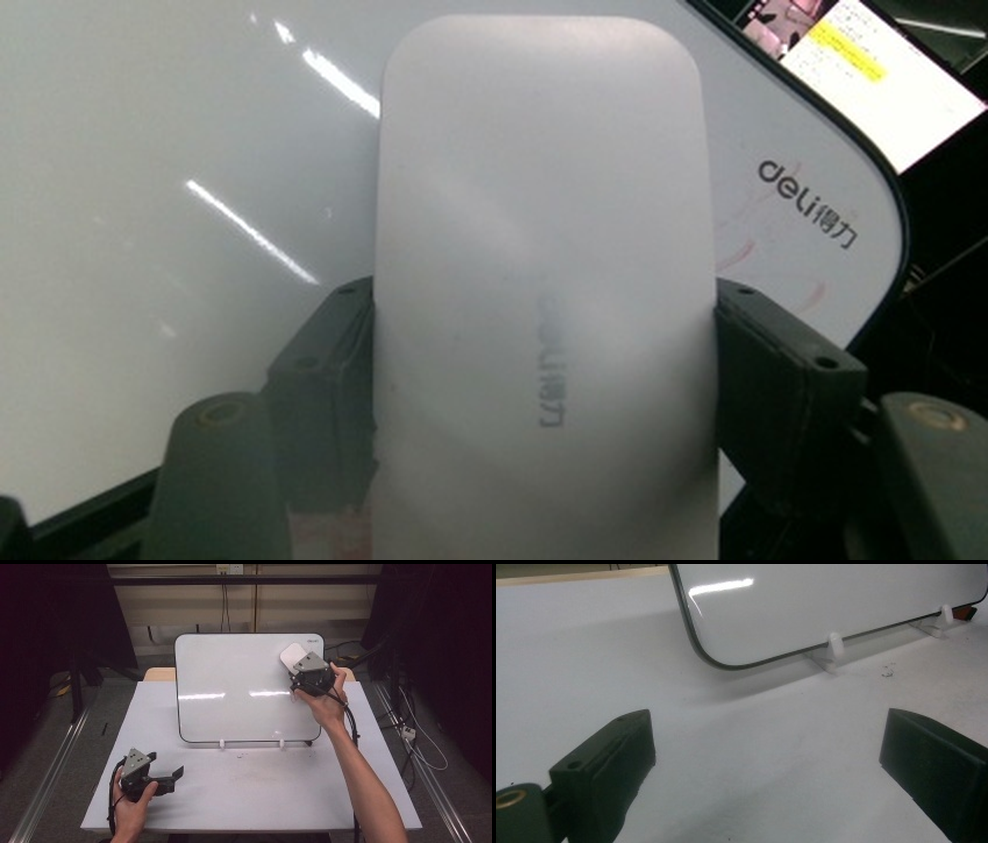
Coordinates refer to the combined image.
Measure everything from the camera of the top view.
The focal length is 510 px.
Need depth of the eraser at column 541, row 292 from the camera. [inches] Roughly 3.3 inches.
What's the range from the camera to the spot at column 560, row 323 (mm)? 84 millimetres, roughly.
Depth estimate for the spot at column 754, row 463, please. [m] Somewhere near 0.078 metres.
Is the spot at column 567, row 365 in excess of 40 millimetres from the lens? Yes
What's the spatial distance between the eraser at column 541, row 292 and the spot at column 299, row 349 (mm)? The distance is about 38 millimetres.
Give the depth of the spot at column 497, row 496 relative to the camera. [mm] It's about 83 millimetres away.
